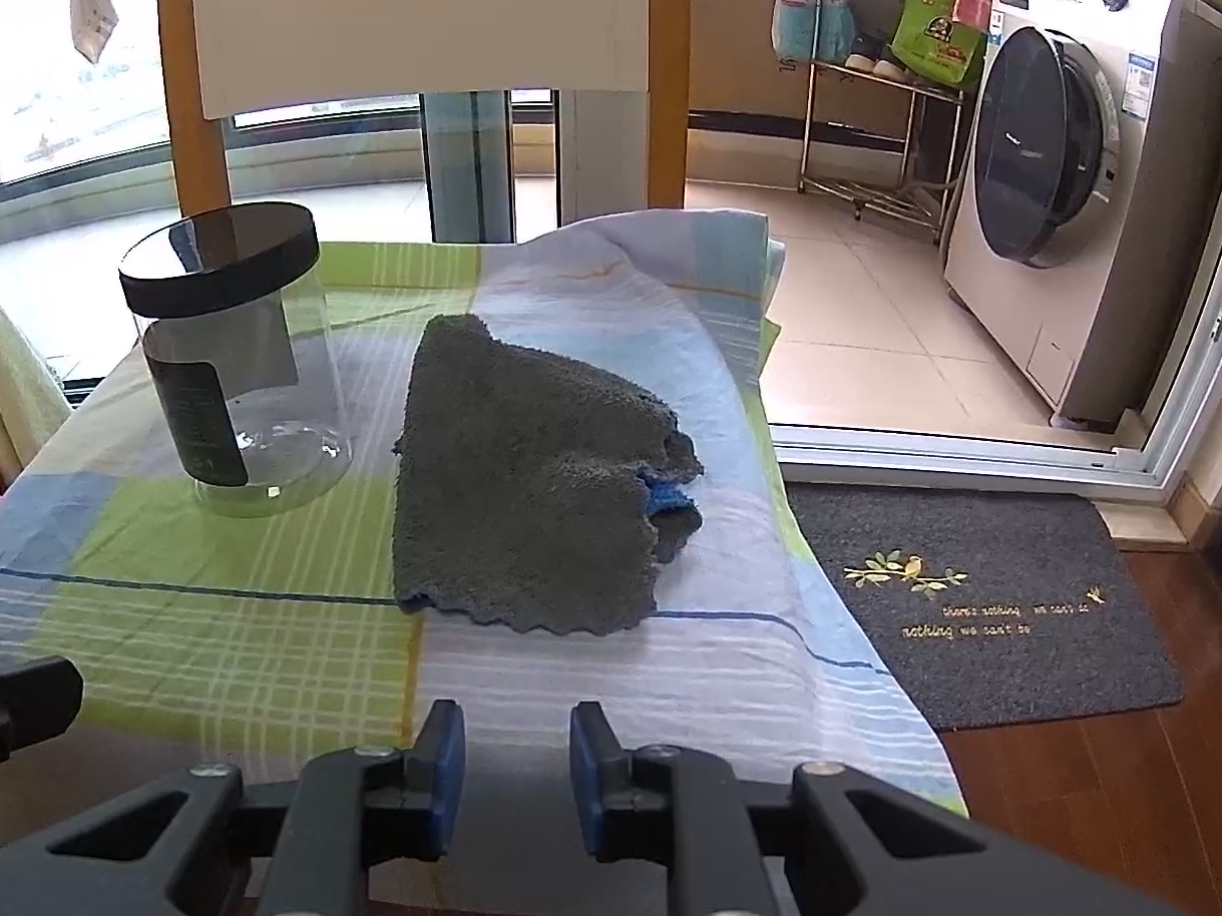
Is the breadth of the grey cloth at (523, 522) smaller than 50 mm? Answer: no
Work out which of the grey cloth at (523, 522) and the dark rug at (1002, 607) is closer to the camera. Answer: grey cloth
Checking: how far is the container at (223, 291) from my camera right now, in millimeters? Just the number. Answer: 252
